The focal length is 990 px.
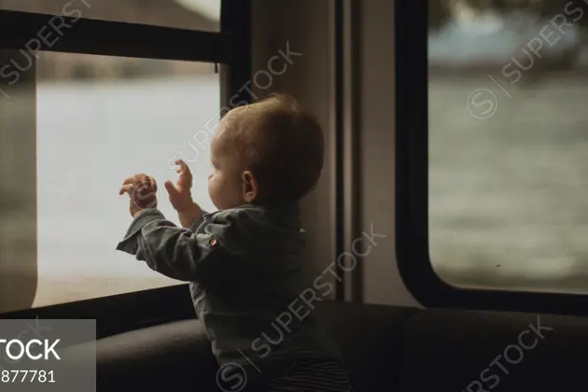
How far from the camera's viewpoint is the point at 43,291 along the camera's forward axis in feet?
6.65

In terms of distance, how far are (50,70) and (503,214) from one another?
1.25 m

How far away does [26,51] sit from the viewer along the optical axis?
1974 mm

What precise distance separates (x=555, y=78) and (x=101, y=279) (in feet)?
4.02

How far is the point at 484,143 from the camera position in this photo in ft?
8.61

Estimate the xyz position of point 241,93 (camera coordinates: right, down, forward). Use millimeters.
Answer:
(-139, -269, 2605)

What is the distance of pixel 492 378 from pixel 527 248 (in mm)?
520

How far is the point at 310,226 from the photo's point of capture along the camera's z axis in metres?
2.80

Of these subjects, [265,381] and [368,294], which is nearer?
[265,381]

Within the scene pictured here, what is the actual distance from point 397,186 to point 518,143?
336 millimetres

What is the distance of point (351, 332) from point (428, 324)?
0.59ft

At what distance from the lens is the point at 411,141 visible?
2.64 metres

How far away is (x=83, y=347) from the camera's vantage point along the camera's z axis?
6.19 feet

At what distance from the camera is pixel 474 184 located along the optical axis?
8.66 feet

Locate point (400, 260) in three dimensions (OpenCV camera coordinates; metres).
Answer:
(0.28, 0.17, 2.65)

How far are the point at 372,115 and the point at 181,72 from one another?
0.56 m

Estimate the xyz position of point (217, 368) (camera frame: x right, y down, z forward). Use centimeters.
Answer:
(-16, 35, 204)

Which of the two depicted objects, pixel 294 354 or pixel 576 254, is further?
pixel 576 254

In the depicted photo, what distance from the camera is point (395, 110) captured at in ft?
8.65

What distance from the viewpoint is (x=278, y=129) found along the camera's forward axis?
198cm
